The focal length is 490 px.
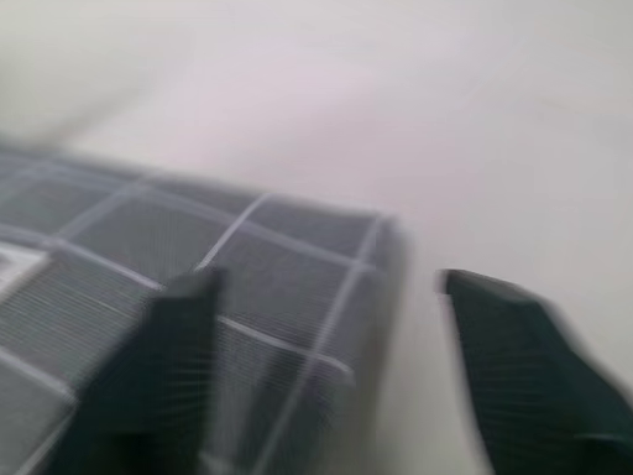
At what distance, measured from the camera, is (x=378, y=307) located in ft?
0.499

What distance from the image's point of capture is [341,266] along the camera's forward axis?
16.0cm

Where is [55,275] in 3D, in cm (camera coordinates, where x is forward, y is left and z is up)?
(15.1, 8.4, -1.2)

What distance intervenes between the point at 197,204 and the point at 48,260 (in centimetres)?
5.6

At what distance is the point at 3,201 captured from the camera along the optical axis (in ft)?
0.615

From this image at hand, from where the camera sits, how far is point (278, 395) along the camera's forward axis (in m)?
0.122

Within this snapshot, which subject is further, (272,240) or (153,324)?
(272,240)

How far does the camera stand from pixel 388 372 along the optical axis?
137 mm

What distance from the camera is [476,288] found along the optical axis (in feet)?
0.306

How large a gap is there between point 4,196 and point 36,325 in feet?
0.280

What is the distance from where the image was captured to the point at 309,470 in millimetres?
112

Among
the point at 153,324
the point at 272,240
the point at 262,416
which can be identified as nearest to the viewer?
the point at 153,324

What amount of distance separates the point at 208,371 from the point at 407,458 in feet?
0.216

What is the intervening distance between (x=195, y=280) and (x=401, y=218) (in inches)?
4.45

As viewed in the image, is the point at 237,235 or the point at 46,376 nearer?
the point at 46,376

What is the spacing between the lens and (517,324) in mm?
78

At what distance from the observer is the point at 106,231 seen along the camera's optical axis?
0.172 meters

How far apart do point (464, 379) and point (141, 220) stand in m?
0.129

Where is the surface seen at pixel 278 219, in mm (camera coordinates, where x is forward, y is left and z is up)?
(180, 14, 7)

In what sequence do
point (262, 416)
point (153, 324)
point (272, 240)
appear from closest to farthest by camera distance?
point (153, 324), point (262, 416), point (272, 240)

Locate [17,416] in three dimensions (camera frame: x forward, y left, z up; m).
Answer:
(0.115, 0.074, -0.044)

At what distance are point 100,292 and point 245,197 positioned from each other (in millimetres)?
68

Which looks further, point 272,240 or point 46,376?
point 272,240
